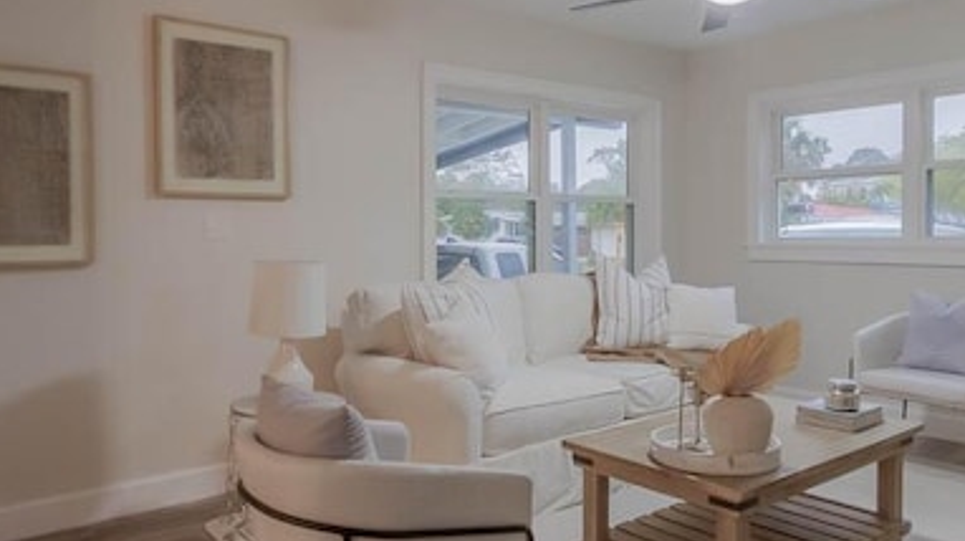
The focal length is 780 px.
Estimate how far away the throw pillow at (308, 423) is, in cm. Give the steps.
Edge pixels: (254, 417), (376, 452)
True size: about 27.7 cm
Size in pixels = sqrt((376 - 254)^2 + (452 - 417)^2) = 127 px
Distance = focal length * true size / size in pixels = 780 * 27.7 / 127 = 170.1 cm
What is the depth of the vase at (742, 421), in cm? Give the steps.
Edge pixels: (701, 424), (774, 424)
True size: about 22.3 cm
Size in pixels = 774 - 701 = 73 px
Distance = focal length * true size / size in pixels = 780 * 22.3 / 73 = 238.3 cm
